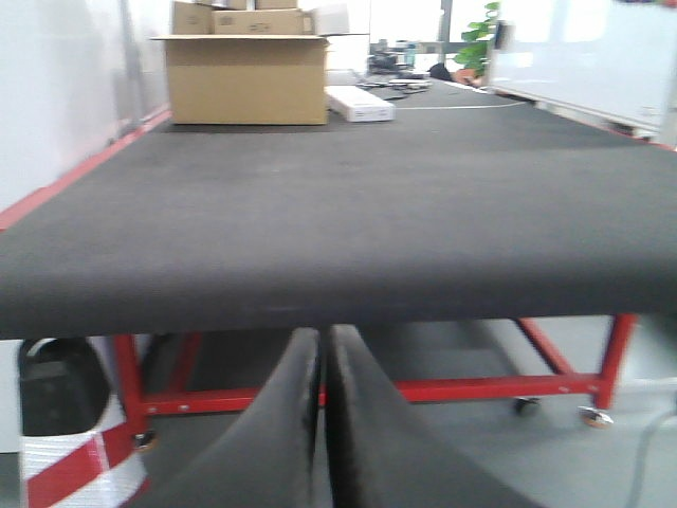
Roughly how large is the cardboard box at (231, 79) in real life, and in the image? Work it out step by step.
True size ~ 45.2 cm
Edges: (167, 79), (324, 79)
Size in pixels = 324 - 167 = 157 px
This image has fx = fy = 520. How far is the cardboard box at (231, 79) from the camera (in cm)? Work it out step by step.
Depth = focal length * true size / size in pixels = 520 * 45.2 / 157 = 149.7 cm
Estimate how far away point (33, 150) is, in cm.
98.0
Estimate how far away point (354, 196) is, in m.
0.896
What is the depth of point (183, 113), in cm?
155.7
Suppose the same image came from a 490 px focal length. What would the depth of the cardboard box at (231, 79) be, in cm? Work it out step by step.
Depth = focal length * true size / size in pixels = 490 * 45.2 / 157 = 141.1 cm
